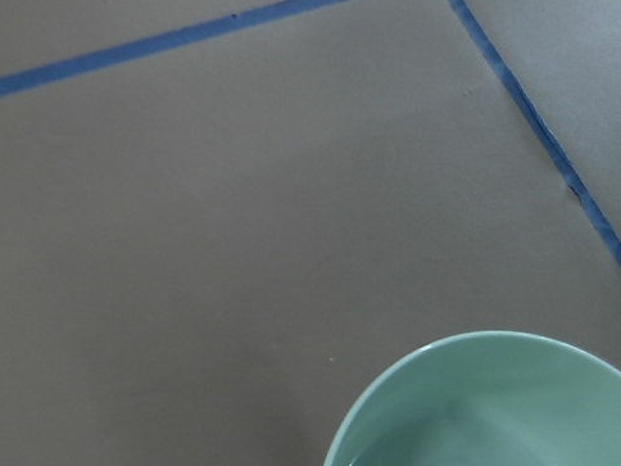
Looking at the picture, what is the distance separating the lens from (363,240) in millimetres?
293

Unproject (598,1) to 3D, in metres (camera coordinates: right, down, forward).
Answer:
(0.187, -0.150, 0.400)

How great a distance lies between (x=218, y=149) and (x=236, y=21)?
7.8 cm

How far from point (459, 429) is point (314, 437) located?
0.196 ft

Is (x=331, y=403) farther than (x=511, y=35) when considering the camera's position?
No

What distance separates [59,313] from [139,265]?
3.8cm

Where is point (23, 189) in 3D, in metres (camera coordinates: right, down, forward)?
(-0.125, -0.019, 0.254)

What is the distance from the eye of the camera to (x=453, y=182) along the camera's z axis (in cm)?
31.9

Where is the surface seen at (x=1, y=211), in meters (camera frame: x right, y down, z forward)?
(-0.132, -0.009, 0.248)

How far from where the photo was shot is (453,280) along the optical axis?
300mm

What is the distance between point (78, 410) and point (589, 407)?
0.190m

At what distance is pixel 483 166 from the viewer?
0.328 m

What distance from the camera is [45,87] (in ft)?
0.893

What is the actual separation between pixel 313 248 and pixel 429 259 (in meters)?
0.059

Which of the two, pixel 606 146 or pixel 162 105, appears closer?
pixel 162 105

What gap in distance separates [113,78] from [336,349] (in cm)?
16.7

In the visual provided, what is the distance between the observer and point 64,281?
0.246 metres

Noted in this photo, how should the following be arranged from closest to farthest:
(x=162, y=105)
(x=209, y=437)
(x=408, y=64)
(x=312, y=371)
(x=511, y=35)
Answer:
1. (x=209, y=437)
2. (x=312, y=371)
3. (x=162, y=105)
4. (x=408, y=64)
5. (x=511, y=35)

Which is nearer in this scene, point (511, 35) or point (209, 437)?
point (209, 437)

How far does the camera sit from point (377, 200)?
30.3 cm

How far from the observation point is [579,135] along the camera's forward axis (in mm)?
355

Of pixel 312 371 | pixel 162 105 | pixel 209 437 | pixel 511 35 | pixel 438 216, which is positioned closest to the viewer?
pixel 209 437

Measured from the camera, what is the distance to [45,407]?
0.749ft
